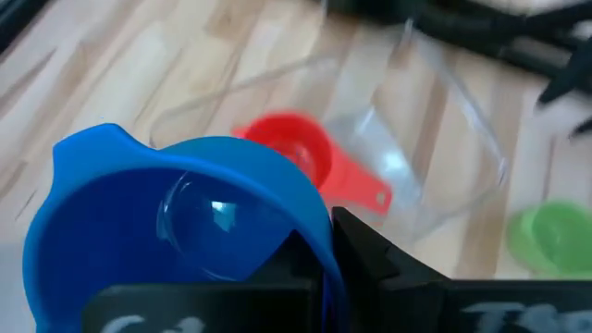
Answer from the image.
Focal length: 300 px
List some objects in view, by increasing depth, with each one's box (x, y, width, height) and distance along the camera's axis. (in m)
1. red measuring cup: [233, 110, 159, 105]; 0.290 m
2. green measuring cup: [507, 201, 85, 77]; 0.305 m
3. clear plastic container: [150, 30, 356, 215]; 0.349 m

